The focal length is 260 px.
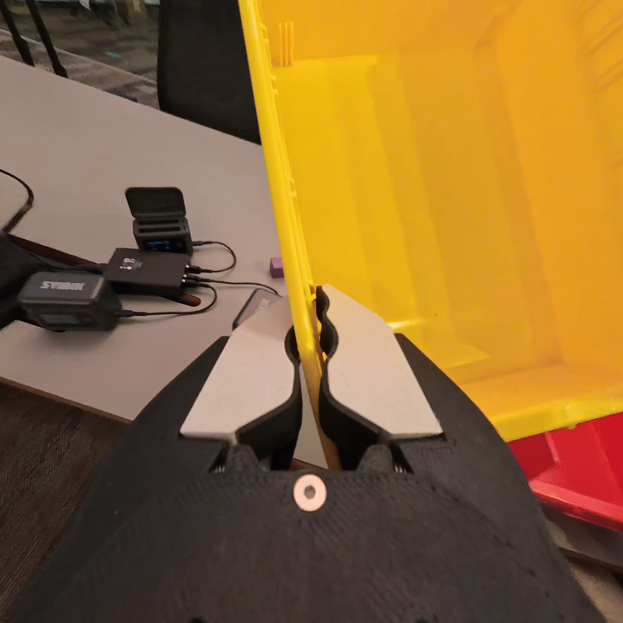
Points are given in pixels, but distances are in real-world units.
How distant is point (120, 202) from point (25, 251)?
184 mm

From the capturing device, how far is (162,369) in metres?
0.318

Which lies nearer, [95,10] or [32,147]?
[32,147]

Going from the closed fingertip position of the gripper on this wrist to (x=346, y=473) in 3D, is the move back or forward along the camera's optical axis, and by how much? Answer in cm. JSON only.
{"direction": "back", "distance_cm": 9.1}

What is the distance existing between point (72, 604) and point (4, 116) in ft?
3.128

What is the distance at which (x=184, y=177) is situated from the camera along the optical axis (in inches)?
22.58

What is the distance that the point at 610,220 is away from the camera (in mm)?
159

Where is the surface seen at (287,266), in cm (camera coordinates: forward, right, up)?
(9.8, -0.9, 1.7)

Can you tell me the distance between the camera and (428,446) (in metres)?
0.060

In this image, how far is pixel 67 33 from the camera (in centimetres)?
302.6

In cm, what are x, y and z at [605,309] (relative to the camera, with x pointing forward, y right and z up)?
(16.8, 18.9, 0.1)

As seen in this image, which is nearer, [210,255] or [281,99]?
[281,99]

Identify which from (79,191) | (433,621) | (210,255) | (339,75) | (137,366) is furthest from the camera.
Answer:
(79,191)

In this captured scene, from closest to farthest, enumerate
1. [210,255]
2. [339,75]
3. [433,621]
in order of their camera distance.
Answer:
1. [433,621]
2. [339,75]
3. [210,255]

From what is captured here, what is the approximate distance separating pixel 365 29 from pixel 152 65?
13.899 feet

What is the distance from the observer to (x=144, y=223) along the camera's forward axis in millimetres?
398

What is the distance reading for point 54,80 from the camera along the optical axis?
72.9cm

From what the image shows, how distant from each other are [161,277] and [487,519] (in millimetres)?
410

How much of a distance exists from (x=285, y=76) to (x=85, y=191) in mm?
496

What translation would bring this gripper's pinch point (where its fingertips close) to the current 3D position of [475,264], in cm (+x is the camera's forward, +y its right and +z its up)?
(5.1, 12.1, 2.5)

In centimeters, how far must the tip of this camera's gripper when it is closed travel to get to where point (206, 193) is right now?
52.7

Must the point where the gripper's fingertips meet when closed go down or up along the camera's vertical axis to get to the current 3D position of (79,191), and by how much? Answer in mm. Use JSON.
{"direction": "up", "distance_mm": 209}

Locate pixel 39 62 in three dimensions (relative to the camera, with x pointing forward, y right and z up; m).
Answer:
(2.441, -2.541, 2.326)

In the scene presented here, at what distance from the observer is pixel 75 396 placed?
28.1cm

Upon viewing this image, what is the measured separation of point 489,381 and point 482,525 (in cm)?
16.8

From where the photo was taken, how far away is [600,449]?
354mm

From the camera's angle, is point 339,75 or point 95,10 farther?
point 95,10
